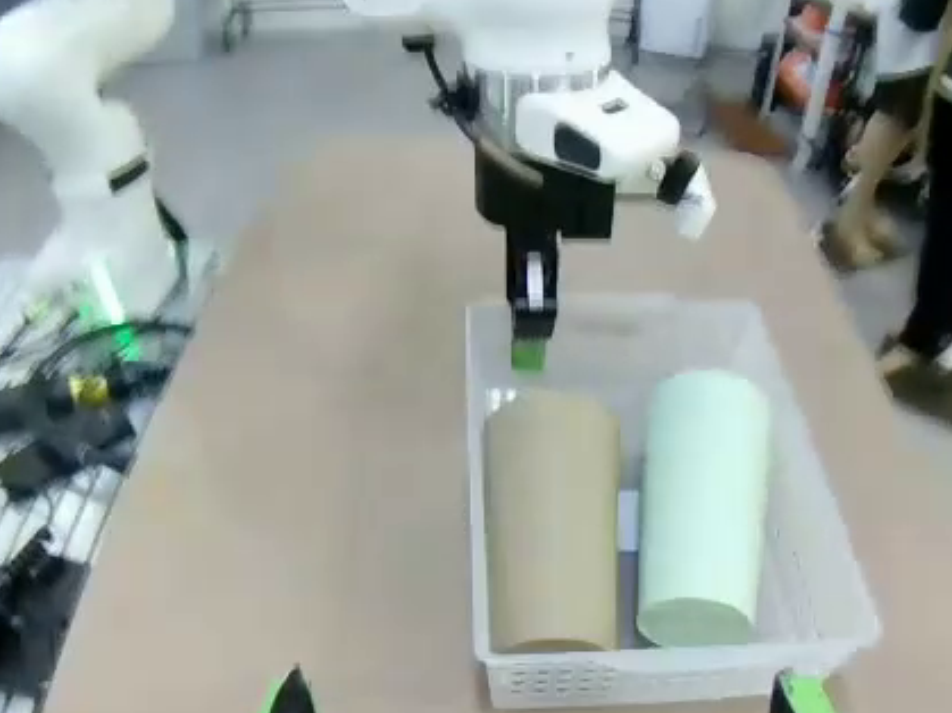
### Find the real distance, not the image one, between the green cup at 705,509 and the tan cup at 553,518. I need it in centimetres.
~8.4 cm

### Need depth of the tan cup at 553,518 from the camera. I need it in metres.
~0.439 m

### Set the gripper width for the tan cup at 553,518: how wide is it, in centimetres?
~7.3 cm

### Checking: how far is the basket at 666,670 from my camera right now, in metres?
~0.397 m

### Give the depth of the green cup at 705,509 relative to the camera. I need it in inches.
~17.6 in

